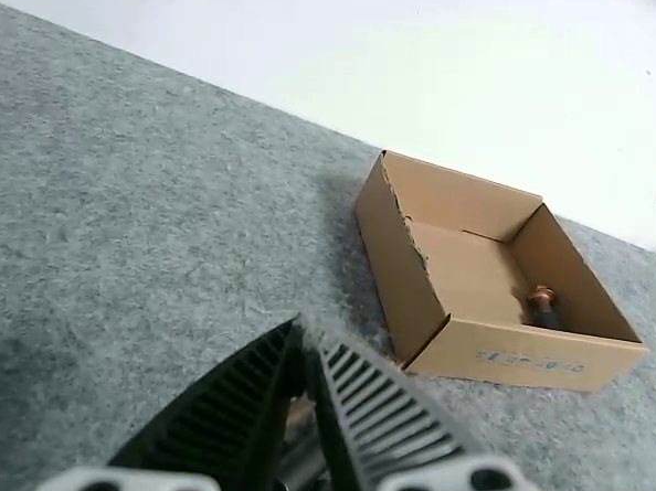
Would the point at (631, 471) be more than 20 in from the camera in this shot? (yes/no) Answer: No
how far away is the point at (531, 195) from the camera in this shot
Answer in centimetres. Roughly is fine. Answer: 40 cm
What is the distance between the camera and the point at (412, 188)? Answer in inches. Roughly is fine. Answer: 15 in
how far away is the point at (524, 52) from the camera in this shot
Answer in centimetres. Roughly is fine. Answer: 43 cm
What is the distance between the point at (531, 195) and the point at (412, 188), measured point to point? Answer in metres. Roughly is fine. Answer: 0.10 m
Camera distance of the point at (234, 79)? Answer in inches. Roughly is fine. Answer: 17 in
